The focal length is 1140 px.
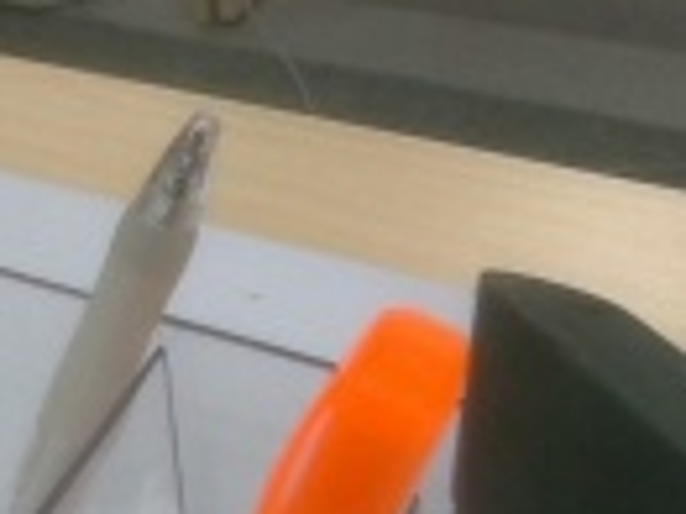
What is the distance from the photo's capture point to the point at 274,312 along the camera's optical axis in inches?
12.90

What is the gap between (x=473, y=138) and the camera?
1589mm

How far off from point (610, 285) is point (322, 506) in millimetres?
237

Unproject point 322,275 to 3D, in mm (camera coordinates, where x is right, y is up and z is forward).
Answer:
(-8, -5, 341)

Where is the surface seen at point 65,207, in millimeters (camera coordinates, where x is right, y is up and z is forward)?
(-90, 16, 364)

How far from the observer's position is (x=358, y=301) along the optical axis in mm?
332

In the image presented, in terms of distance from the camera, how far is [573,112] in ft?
5.40

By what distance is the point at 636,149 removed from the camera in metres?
1.57

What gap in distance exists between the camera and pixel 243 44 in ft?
5.87

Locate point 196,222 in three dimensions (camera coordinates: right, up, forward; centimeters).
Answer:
(-2.1, 0.5, 16.4)

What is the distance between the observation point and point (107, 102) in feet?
1.49

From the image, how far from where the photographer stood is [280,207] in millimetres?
401

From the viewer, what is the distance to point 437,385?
0.16 meters

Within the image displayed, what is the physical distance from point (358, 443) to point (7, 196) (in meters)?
0.25
